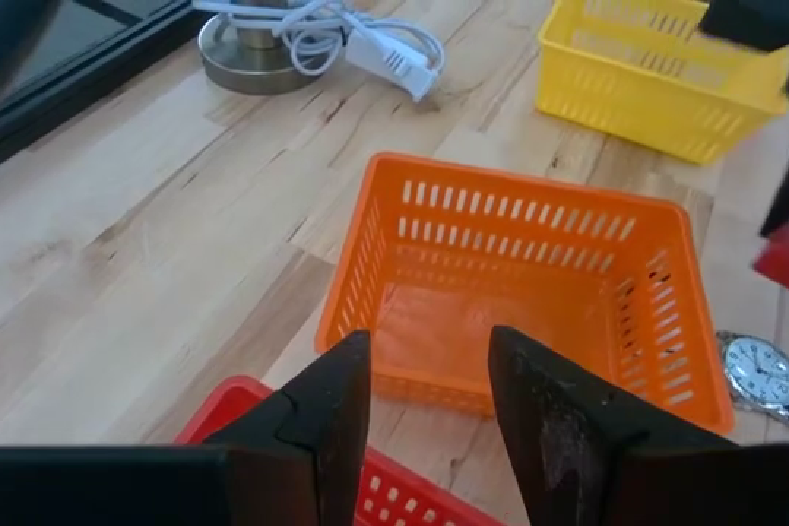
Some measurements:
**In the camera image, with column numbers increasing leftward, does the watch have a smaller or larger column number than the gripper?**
Smaller

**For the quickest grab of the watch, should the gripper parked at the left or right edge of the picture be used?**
Right

